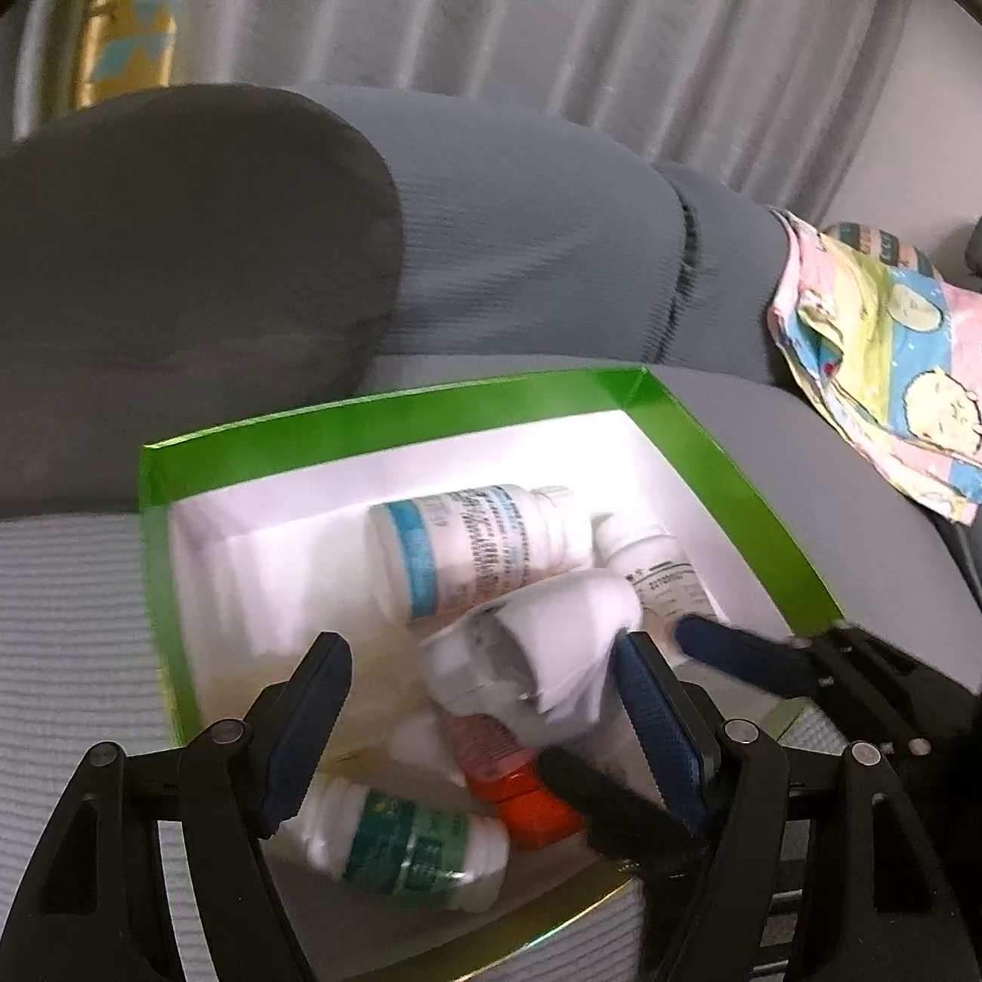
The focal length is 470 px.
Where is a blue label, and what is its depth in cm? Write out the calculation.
Pixel: (407, 520)
Opposite edges: (401, 501), (429, 615)
Span in pixels = √((429 − 401)² + (615 − 501)²) = 117 px
Actual span ≈ 4.6 cm
Distance from the camera = focal length × actual span ÷ span in pixels = 470 × 4.6 ÷ 117 = 18.5 cm
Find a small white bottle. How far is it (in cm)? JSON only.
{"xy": [382, 844], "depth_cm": 11.6}
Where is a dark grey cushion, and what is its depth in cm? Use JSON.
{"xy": [177, 260], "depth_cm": 15.6}
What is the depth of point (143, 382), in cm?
15.9
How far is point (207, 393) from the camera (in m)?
0.17
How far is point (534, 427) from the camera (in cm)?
25.2
